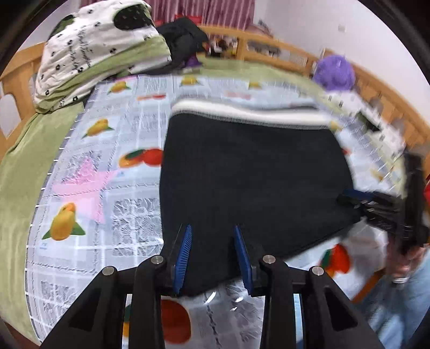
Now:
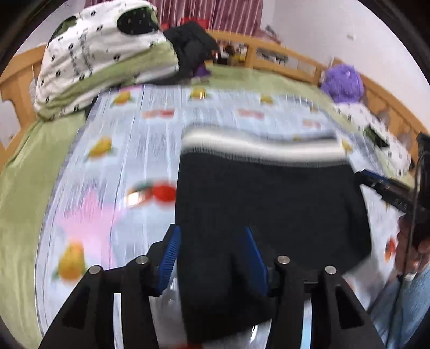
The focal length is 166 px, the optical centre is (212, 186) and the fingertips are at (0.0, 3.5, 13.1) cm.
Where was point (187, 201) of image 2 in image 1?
[173, 156]
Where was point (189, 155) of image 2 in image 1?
[176, 116]
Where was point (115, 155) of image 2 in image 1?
[110, 132]
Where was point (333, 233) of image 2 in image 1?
[318, 192]
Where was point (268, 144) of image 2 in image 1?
[250, 110]
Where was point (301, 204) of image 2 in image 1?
[283, 163]
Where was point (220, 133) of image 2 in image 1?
[205, 101]
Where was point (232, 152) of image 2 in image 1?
[215, 113]
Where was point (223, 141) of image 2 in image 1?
[207, 105]
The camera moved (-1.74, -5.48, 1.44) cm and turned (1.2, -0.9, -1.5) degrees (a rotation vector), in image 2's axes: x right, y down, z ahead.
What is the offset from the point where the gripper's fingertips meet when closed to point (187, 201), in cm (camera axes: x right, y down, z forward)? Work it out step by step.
Same point in image 1: (173, 156)
Lens distortion: small
Without the rotation = (173, 156) rotated by (-1.2, 0.9, 1.5) degrees = (177, 159)
Shift in y = 159 - 201 = -42 px
Pixels from centre = 159 - 186 = -27 px
Depth = (focal length * move down - pixels from centre * move ahead) / shift = (166 * (-5.48) - (-27) * 1.44) / (-42) = (-909.68 - (-38.88)) / (-42) = -870.8 / (-42) = 20.7 cm
Right of the camera = (x - centre x) * depth / focal length = (187 - 212) * 20.7 / 166 = -3.1 cm
Down from the camera = (y - centre y) * depth / focal length = (201 - 186) * 20.7 / 166 = 1.9 cm
From the fingertips = (right, down, depth) - fingertips = (-3.1, 1.9, 20.7) - (0.0, 3.5, 13.1) = (-3.1, -1.6, 7.6) cm
Would the fingertips close on that exact spot? no
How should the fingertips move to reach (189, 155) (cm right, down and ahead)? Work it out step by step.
Same point in image 1: (176, 116)
Lens distortion: too large to triangulate
Depth by eye ≈ 24.0 cm
Right of the camera ≈ -3.5 cm
Down from the camera ≈ -4.5 cm
From the fingertips = (right, down, depth) - fingertips = (-3.5, -4.5, 24.0) - (0.0, 3.5, 13.1) = (-3.5, -8.0, 10.9) cm
Would the fingertips close on that exact spot? no
